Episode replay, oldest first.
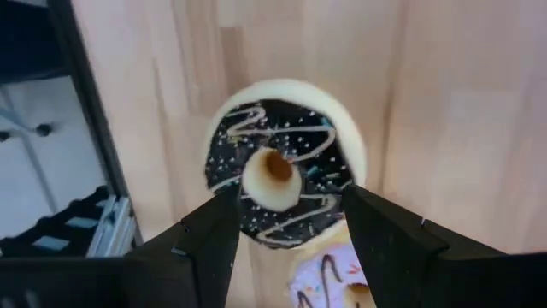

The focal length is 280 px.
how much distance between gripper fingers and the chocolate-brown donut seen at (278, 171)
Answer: 17 mm
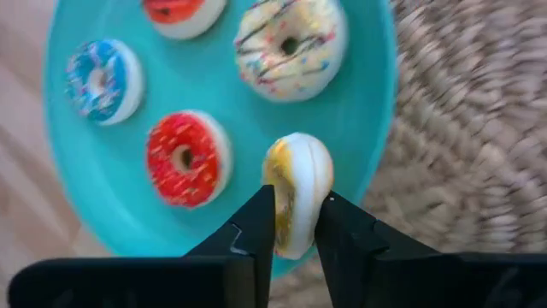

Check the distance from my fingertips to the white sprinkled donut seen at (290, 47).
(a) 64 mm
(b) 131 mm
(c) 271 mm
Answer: (a) 64 mm
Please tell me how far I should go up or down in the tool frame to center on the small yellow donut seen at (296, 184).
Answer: 13 mm up
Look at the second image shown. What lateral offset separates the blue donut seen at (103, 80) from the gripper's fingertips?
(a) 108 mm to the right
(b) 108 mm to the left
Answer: (b) 108 mm to the left
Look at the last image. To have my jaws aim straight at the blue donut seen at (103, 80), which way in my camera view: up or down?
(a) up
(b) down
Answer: (a) up
